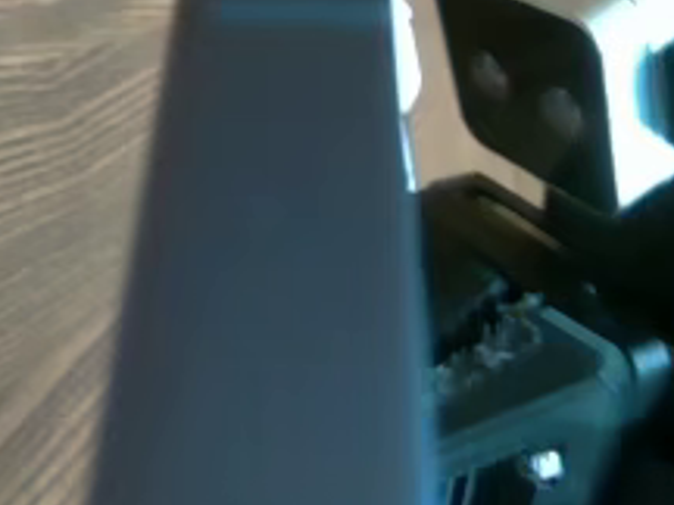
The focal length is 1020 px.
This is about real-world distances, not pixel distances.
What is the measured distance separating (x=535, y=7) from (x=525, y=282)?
0.057 m

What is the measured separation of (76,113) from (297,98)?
0.938ft

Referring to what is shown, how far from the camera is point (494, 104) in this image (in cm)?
19.2

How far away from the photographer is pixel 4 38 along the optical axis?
305mm

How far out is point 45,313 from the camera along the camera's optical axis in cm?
31.9

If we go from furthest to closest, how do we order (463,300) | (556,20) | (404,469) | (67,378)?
1. (67,378)
2. (463,300)
3. (556,20)
4. (404,469)

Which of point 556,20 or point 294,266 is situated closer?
point 294,266

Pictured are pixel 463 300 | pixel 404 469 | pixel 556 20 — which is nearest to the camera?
pixel 404 469

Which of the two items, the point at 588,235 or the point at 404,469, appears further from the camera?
the point at 588,235

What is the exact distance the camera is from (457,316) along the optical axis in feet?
0.643

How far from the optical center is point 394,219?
61 millimetres

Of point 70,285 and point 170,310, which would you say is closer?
point 170,310

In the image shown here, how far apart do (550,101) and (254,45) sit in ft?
0.381

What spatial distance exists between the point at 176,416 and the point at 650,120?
0.137 metres

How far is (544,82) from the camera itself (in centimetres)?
17.8

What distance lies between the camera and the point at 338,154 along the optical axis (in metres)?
0.065

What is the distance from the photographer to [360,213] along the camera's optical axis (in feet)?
0.203

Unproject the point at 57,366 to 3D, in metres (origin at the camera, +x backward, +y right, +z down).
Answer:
(-0.325, -0.092, 0.037)

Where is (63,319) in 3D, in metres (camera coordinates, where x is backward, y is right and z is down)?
(-0.328, -0.090, 0.022)

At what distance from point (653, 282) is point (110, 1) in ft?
0.765

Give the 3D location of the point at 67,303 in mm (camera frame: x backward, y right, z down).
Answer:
(-330, -90, 17)

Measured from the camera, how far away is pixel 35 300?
0.316 metres

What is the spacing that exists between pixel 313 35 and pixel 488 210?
0.157 m
